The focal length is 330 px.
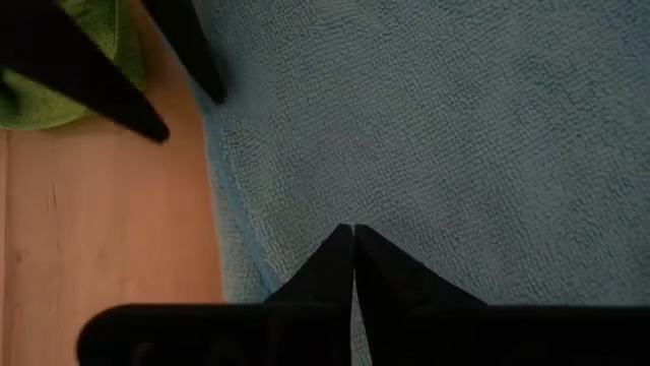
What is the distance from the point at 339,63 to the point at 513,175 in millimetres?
73

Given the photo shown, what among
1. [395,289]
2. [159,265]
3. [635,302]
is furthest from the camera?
[159,265]

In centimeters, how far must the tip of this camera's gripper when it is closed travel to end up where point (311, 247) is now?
2.1

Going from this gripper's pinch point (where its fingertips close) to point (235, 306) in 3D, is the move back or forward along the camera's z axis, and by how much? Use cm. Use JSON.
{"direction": "back", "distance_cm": 7.2}

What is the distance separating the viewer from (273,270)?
4.85 inches

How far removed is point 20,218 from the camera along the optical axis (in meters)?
0.15

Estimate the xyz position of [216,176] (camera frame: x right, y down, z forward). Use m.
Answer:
(-0.045, -0.004, 0.133)

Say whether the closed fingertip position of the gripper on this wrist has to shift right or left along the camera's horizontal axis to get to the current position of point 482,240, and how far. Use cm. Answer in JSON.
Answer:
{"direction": "right", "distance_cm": 4.1}

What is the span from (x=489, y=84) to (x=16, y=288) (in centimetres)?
22.0

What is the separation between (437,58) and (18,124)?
0.611ft

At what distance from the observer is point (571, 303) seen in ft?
0.33

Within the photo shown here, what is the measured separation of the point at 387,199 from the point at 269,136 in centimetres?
5.2

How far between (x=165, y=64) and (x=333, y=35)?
0.08 metres

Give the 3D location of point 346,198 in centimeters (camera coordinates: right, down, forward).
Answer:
(0.7, 0.5, 12.1)

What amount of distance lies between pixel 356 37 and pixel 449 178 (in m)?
0.06

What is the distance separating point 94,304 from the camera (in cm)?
14.2

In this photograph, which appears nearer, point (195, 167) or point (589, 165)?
point (589, 165)

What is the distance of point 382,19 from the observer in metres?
0.12

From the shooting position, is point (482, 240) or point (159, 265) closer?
point (482, 240)

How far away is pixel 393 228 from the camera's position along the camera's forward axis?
0.12m

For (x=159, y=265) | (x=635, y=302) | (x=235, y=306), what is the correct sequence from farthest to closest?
(x=159, y=265) > (x=635, y=302) > (x=235, y=306)

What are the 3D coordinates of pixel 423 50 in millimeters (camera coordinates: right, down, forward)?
(34, -49, 118)

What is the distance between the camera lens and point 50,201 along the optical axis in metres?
0.15

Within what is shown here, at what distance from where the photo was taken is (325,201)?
123 millimetres

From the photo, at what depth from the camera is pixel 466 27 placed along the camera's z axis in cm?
11.4

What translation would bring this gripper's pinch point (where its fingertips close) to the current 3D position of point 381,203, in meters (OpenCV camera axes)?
(0.009, -0.013, 0.008)

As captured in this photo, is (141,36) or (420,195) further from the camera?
(141,36)
